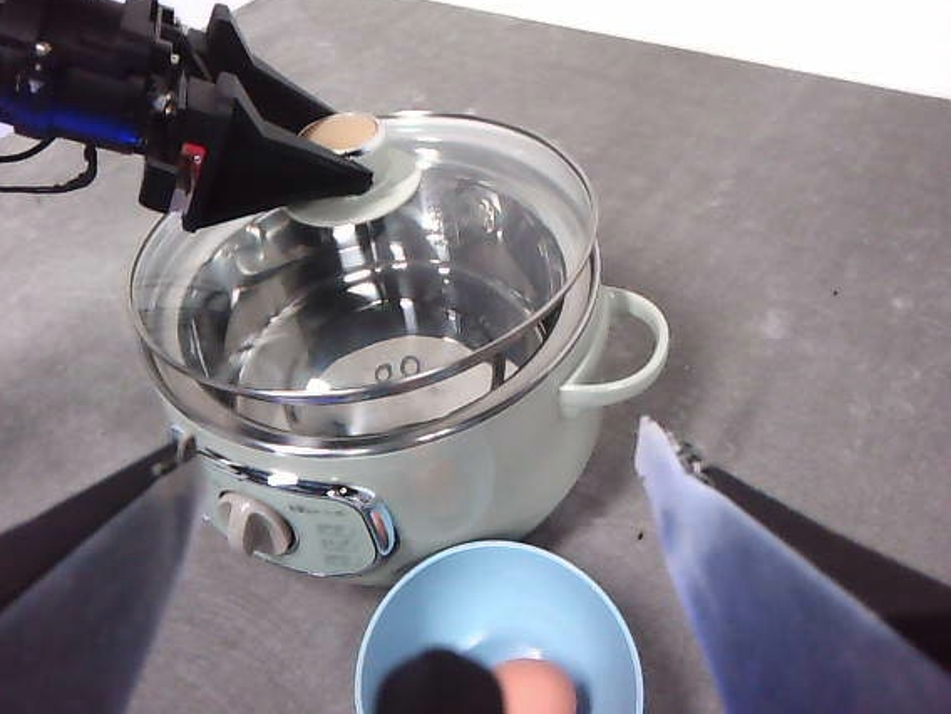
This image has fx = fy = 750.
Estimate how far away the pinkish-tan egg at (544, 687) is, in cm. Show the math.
Actual size ≈ 3.3 cm
Edges: (501, 687), (573, 687)
Apparent size = 573 - 501 = 72 px
Distance = focal length · actual size / apparent size = 750 · 3.3 / 72 = 34.4 cm
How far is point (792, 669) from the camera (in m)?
0.092
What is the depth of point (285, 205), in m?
0.344
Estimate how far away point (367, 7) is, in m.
0.964
